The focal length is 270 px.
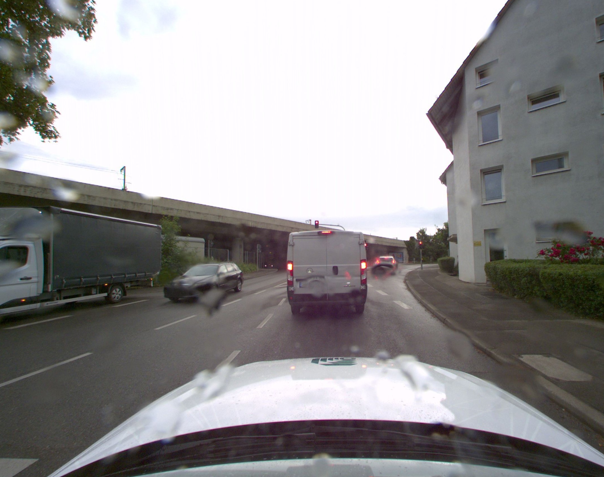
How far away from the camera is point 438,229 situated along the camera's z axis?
31.9m

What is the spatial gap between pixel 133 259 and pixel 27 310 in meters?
3.83

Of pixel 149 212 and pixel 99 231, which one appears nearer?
pixel 99 231

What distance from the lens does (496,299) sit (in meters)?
7.61

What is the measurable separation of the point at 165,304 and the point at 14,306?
11.6 ft

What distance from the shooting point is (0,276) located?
776cm

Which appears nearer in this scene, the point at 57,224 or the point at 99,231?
the point at 57,224

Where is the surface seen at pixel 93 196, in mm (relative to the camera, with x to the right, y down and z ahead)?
(-17480, -3365, 25396)

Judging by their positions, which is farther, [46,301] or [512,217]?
[512,217]

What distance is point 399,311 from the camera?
23.8 feet

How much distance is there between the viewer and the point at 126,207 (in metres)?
27.1

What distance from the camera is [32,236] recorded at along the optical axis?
8.61 metres

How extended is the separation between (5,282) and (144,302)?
149 inches

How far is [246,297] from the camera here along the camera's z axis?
1139cm

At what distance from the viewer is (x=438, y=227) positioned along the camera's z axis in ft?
104

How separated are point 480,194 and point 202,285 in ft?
41.1

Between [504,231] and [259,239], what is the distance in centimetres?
3542

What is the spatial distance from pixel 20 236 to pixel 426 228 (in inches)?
3184

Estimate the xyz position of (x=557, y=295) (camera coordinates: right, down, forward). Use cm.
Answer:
(629, 139, 599)

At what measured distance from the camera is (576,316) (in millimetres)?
5064

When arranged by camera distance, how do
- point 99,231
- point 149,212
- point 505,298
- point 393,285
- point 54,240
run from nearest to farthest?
point 505,298
point 54,240
point 99,231
point 393,285
point 149,212

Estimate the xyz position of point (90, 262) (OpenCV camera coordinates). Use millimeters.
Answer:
(-7123, 849, 10081)

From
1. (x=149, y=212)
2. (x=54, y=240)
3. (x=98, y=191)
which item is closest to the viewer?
(x=54, y=240)
